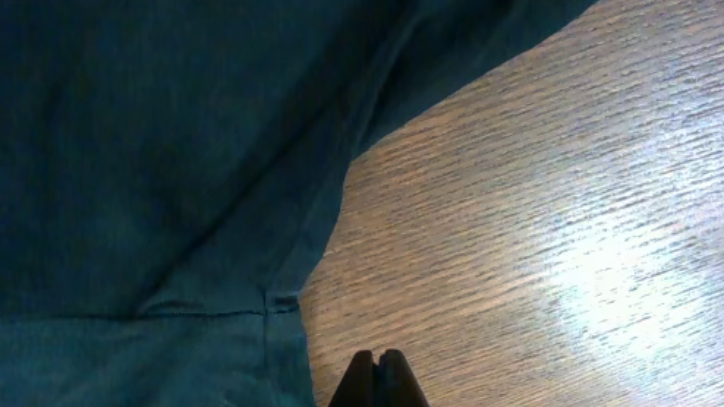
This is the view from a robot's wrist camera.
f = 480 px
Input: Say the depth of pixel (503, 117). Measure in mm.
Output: I'd estimate 126 millimetres.
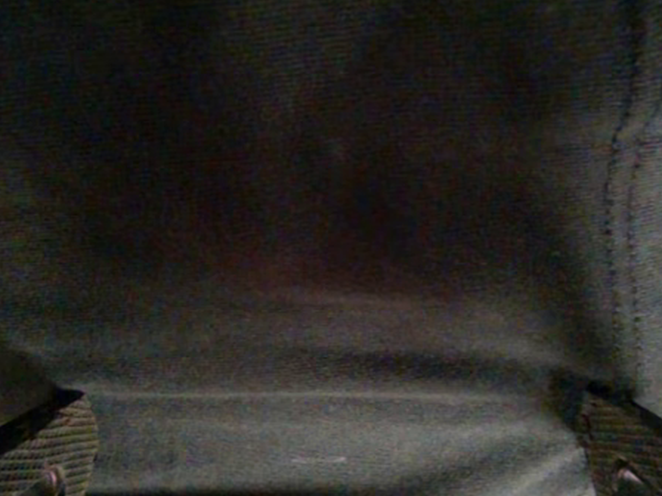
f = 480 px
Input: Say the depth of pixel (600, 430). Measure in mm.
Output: I'd estimate 90 millimetres.
